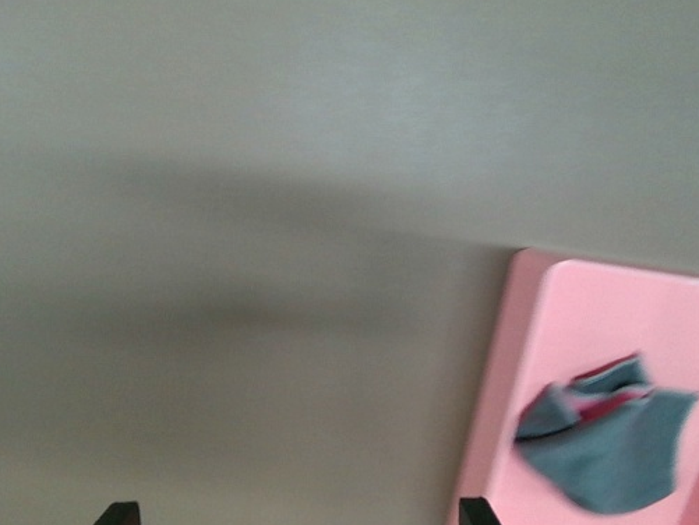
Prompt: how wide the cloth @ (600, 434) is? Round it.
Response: Around 14 cm

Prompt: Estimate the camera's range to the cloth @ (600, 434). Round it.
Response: Around 45 cm

